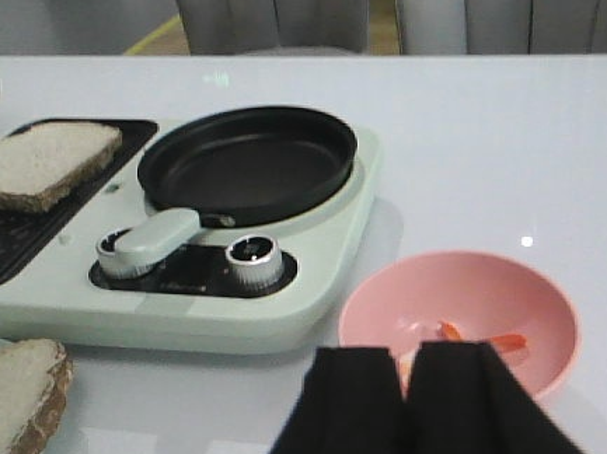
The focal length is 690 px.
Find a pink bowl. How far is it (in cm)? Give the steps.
Location: (484, 293)
Opposite edges: (361, 284), (577, 343)
Size in pixels = sqrt((577 - 361)^2 + (343 - 284)^2) = 224 px
Real size: about 12.8 cm
Distance = focal length * real size / size in pixels = 690 * 12.8 / 224 = 39.4 cm
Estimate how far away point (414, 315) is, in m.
0.431
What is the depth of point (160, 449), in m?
0.397
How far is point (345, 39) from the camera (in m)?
1.755
